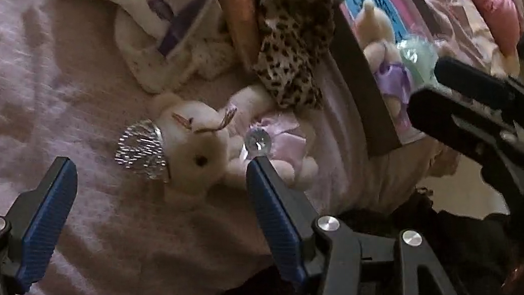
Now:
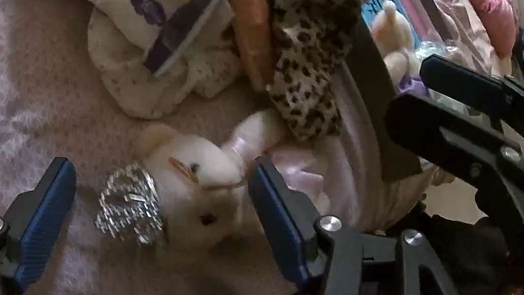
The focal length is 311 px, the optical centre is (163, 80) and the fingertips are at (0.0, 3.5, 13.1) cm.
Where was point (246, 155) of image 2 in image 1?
[237, 117]
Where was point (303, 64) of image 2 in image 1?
[282, 48]
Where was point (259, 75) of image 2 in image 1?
[248, 58]
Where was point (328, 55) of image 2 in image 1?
[310, 44]
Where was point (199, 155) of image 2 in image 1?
[196, 112]
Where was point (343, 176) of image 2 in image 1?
[330, 149]
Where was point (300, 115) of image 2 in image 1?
[279, 86]
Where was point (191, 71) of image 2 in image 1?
[194, 56]
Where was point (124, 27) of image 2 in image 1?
[142, 22]
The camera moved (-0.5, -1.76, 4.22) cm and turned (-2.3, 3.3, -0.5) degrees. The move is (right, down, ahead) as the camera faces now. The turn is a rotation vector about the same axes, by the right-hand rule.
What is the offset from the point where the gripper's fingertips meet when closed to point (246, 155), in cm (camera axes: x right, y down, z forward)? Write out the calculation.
Match in image 1: (237, 117)
Lens distortion: too large to triangulate
Estimated depth ~ 12.1 cm
Right of the camera ~ 3.4 cm
Down from the camera ~ 3.1 cm
From the fingertips = (right, down, depth) - fingertips = (3.4, 3.1, 12.1) - (0.0, 3.5, 13.1) = (3.4, -0.4, -1.0) cm
Is that point where the fingertips would close? maybe
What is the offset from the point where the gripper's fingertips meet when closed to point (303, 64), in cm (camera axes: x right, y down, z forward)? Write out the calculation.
Match in image 1: (282, 48)
Lens distortion: significant, but it mostly cancels in the depth
With the camera's turn undone = (282, 48) rotated by (2.3, -3.3, 0.5) degrees = (263, 37)
Disparity in x = 263 - 303 = -40 px
Pixels from centre = 263 - 163 = 100 px
Depth = (focal length * move right - pixels from centre * move ahead) / disparity = (311 * (-0.5) - 100 * 4.22) / (-40) = (-155.5 - 422) / (-40) = -577.5 / (-40) = 14.4 cm
Right of the camera ~ 7.0 cm
Down from the camera ~ -0.8 cm
From the fingertips = (right, down, depth) - fingertips = (7.0, -0.8, 14.4) - (0.0, 3.5, 13.1) = (7.0, -4.3, 1.3) cm
Is that point where the fingertips would close? no
